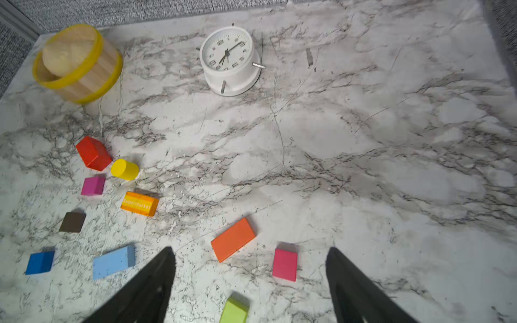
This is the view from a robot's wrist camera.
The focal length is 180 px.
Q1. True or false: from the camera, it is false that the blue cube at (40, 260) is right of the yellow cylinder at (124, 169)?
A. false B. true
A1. B

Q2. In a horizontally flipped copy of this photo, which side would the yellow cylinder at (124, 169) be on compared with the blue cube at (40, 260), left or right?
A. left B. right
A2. A

